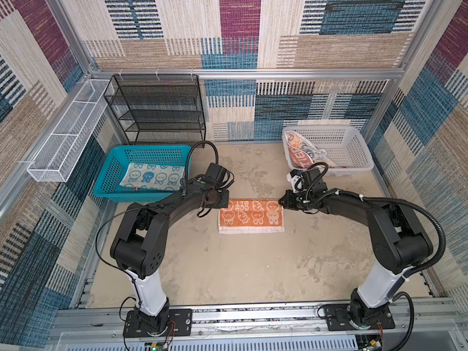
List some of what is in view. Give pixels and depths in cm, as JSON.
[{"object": "blue and cream towel", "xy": [143, 175], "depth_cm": 108.8}, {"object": "aluminium frame post", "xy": [370, 133], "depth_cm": 120.3}, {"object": "black wire shelf rack", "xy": [150, 109], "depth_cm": 111.5}, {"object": "white wire mesh tray", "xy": [79, 120], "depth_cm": 83.0}]
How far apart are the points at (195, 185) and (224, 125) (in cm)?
57.0
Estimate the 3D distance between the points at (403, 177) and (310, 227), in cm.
43.6
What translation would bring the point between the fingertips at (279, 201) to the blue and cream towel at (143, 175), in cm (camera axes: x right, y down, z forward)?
-57.8, -9.7, 12.2
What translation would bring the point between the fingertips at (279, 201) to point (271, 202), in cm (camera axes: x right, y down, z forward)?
-3.2, 0.3, 0.1
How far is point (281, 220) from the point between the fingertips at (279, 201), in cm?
7.2
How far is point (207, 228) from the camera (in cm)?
94.3
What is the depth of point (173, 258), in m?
0.877
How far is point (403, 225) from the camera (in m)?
0.540
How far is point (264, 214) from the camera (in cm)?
97.4
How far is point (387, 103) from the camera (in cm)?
107.4
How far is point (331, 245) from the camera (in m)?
0.900
